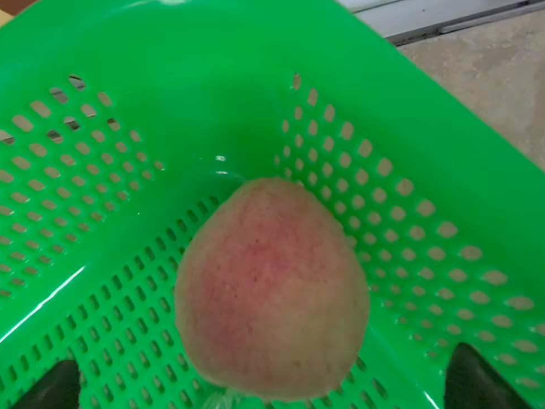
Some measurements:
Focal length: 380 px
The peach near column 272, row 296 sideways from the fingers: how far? right: 0.4 in
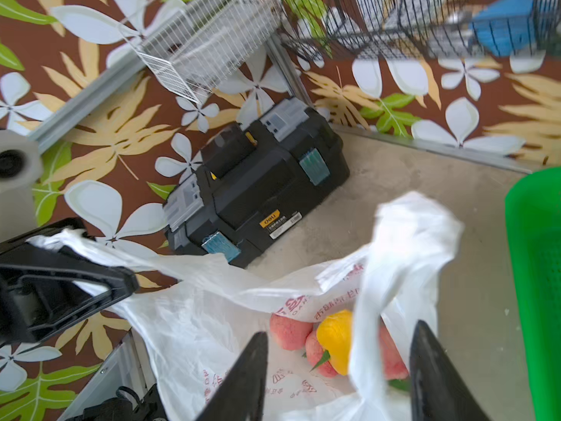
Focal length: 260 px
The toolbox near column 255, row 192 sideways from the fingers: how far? left: 5.2 in
